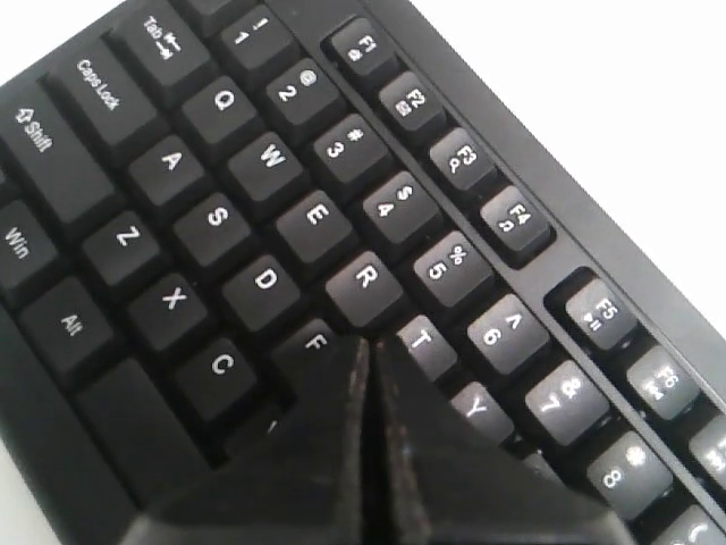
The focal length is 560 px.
[request] Tell me whether the hand should shift up or down, as the wrist camera sees it, to point at the keyboard at (306, 178). Answer in JSON.
[reply] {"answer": "up"}
[request] What is the lateral distance, with direction, from the gripper tips to the keyboard at (306, 178), in millimetres? Answer in JSON. Count right as positive.
[reply] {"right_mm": -15}
